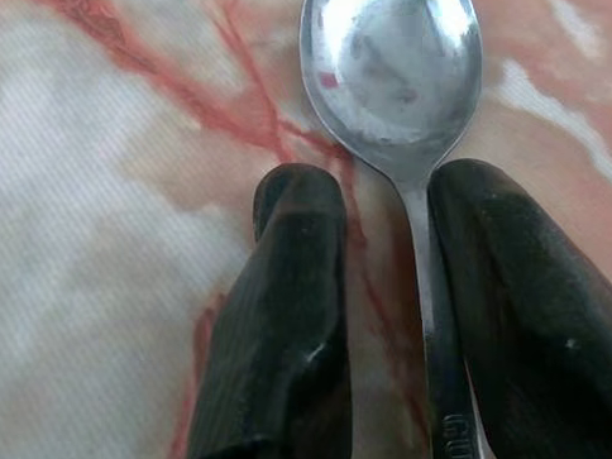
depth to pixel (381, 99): 11.7 centimeters
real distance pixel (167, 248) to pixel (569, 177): 8.5 centimeters
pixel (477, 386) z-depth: 7.7 centimeters
